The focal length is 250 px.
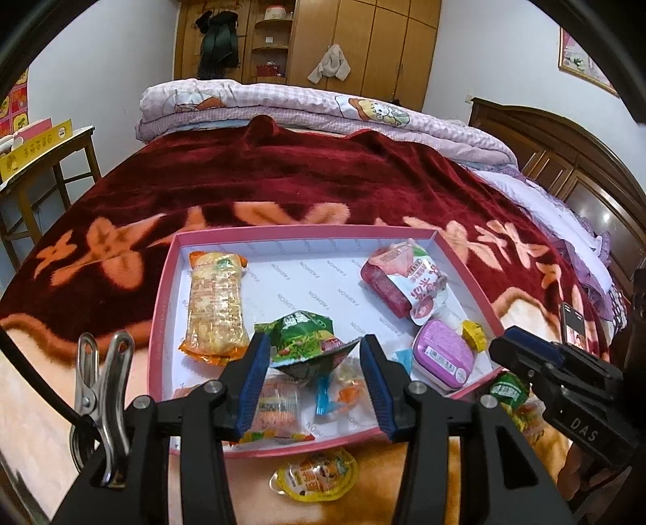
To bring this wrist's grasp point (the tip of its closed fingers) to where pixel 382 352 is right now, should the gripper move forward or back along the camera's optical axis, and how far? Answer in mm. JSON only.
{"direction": "back", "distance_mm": 33}

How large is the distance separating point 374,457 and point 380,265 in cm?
14.9

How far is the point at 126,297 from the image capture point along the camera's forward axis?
0.175m

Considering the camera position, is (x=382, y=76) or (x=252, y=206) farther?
(x=382, y=76)

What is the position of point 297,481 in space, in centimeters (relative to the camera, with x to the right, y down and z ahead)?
(-0.8, 11.3, 10.1)

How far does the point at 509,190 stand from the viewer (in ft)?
1.979

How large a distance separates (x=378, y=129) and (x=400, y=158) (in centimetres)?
41.5

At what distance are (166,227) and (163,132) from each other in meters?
0.802

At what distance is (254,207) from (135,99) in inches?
96.92

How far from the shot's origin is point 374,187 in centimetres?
43.2

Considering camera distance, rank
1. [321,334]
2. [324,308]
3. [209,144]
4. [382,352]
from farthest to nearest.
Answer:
[209,144] > [324,308] > [321,334] > [382,352]

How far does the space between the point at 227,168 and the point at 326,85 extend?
2.446 metres

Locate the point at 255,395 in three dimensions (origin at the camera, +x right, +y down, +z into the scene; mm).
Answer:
(-22, 46, 85)

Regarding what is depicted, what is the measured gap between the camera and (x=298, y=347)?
131mm

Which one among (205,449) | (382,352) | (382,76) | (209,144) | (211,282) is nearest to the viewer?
(205,449)

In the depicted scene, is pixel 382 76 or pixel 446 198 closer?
pixel 446 198

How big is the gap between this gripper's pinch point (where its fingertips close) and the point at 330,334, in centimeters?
1.9

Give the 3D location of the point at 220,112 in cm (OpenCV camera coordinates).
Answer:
(-34.0, -60.7, 72.2)

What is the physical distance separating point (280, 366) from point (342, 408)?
55mm

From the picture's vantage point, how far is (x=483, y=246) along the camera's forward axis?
319 mm

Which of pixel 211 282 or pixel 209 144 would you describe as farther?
pixel 209 144

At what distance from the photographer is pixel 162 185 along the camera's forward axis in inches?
13.39

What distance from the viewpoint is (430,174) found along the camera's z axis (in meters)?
0.566

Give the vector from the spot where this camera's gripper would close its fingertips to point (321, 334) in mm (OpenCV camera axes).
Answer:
(6, -1, 11)

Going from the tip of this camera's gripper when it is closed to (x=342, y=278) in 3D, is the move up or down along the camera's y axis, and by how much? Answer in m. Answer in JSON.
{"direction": "up", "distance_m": 0.033}

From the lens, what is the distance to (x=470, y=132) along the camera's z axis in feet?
3.035

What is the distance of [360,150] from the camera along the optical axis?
0.637m
